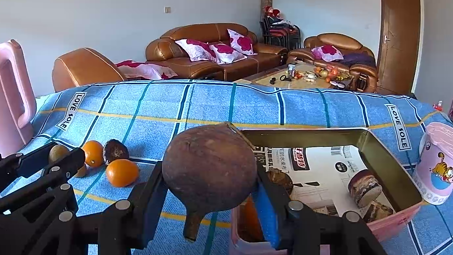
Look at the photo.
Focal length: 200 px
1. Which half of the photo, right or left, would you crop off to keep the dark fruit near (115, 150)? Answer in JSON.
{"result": "right"}
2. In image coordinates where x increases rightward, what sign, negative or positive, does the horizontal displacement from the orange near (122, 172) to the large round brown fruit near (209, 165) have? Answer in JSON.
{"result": "positive"}
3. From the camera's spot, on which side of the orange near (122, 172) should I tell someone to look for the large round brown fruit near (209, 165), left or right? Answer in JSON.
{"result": "right"}
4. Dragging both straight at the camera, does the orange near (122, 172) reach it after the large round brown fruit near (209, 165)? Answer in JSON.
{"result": "yes"}
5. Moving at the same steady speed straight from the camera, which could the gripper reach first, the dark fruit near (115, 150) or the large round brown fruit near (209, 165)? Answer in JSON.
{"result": "the large round brown fruit"}
